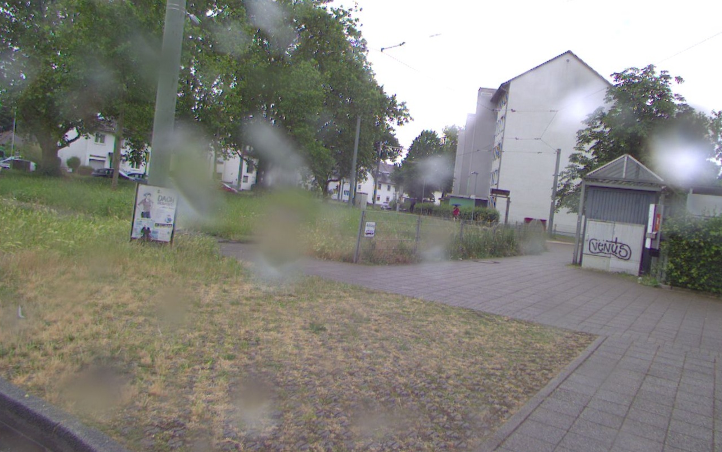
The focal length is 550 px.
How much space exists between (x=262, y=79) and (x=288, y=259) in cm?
3167

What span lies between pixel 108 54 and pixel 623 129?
31.2 meters

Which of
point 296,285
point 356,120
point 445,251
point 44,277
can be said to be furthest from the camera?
point 356,120

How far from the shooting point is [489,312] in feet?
25.7

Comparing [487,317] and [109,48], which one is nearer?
[487,317]

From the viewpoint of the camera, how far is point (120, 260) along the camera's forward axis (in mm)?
8346

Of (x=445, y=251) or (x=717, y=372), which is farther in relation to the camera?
(x=445, y=251)

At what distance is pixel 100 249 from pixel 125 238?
134 cm

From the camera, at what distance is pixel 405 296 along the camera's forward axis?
8440 millimetres

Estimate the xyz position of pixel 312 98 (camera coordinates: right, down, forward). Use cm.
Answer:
(-288, -746, 3390)

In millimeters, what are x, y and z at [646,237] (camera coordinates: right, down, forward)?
(7951, 313, 14956)

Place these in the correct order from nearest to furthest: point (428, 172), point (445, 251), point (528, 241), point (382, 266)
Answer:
point (382, 266) < point (445, 251) < point (528, 241) < point (428, 172)

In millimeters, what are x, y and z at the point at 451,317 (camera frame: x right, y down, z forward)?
(1207, 1167, 7318)

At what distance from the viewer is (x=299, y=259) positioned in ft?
38.8

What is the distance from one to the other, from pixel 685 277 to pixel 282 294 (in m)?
9.30

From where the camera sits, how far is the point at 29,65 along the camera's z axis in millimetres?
27890

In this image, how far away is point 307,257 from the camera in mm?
12401

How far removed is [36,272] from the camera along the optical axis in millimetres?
7191

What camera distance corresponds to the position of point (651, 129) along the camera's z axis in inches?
1458

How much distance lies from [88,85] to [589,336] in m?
26.5

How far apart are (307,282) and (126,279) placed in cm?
251

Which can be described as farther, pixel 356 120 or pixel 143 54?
pixel 356 120

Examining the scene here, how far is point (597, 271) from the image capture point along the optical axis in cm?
1510
